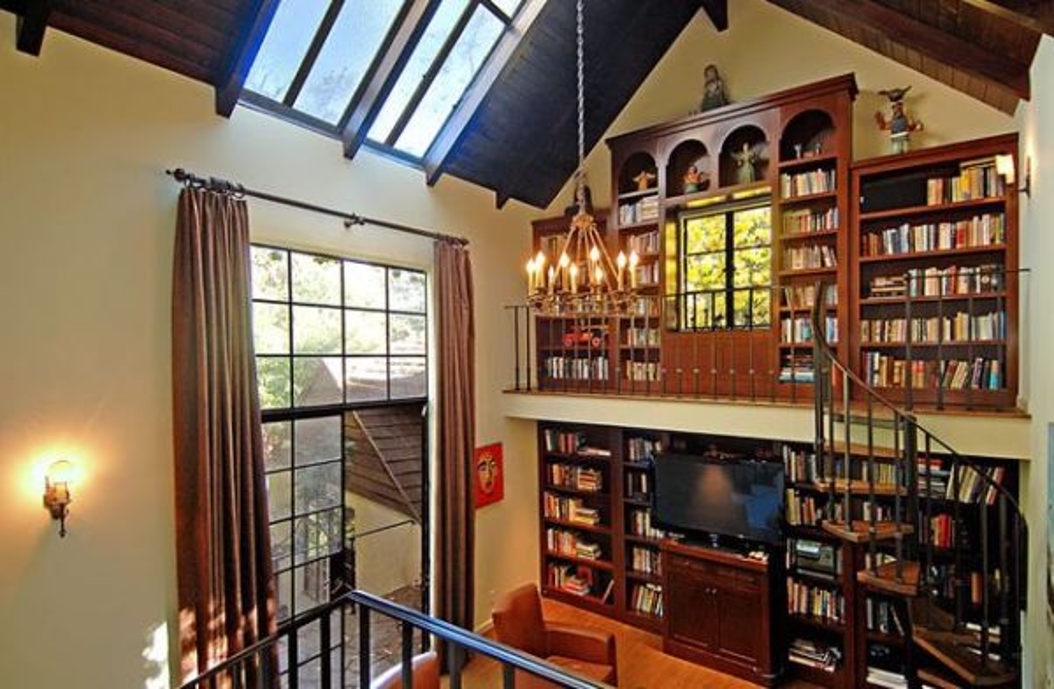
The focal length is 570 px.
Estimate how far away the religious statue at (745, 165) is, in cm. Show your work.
Edge pixels: (744, 143), (750, 182)
Physical size ≈ 36.2 cm
Size in the image = √((750 - 744)² + (182 - 143)²) = 39 px
Depth = focal length × physical size / size in the image = 570 × 36.2 / 39 = 529.1 cm
